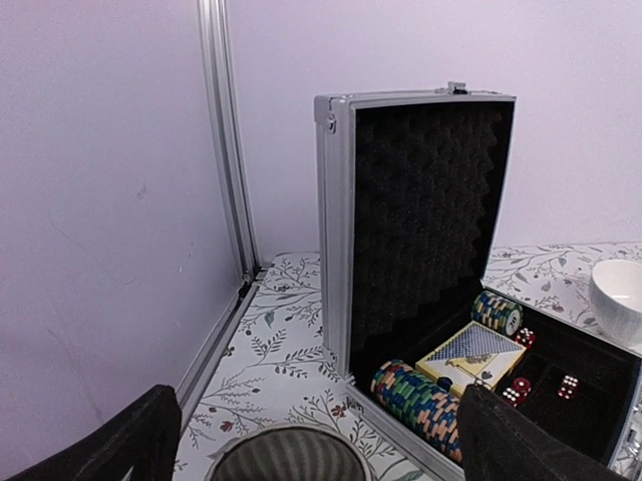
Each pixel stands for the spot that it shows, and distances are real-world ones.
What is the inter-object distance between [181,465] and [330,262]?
0.20m

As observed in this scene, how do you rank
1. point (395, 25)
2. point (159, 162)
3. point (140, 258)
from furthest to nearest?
1. point (395, 25)
2. point (159, 162)
3. point (140, 258)

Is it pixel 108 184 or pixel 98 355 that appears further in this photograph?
pixel 108 184

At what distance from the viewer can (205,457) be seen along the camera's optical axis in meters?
0.22

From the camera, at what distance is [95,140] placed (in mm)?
245

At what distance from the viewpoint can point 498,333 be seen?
0.945ft

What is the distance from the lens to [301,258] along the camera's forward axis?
0.53 meters

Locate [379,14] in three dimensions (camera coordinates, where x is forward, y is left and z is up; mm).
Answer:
(395, -84, 302)

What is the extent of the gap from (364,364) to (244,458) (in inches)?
4.94

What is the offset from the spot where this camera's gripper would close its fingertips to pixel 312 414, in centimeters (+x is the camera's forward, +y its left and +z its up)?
(16.8, 0.5, -9.8)

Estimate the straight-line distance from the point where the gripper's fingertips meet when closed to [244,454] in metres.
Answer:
0.11

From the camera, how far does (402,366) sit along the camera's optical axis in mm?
248

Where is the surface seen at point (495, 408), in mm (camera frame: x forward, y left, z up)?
(74, -46, -45)

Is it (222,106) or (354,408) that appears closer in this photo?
(354,408)

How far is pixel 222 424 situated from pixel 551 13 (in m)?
0.65

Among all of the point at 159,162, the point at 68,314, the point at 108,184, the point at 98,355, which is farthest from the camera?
the point at 159,162

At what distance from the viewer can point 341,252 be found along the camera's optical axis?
199 millimetres

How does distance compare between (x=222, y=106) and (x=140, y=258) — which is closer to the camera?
(x=140, y=258)

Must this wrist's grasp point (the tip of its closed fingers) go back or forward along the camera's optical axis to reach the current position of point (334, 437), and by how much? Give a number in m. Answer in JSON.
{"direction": "forward", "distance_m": 0.071}

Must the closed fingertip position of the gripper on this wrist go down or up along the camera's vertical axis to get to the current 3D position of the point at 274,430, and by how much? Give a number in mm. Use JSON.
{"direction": "down", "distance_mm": 58}

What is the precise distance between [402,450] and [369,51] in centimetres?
45.9

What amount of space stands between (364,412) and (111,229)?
0.870 ft

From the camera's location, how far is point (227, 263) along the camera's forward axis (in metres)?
0.50

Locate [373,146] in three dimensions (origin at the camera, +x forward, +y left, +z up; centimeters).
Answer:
(19.2, -3.2, 5.2)

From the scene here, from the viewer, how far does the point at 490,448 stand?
7.3cm

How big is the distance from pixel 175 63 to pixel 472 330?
44.4 cm

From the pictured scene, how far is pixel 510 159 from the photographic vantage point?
1.455ft
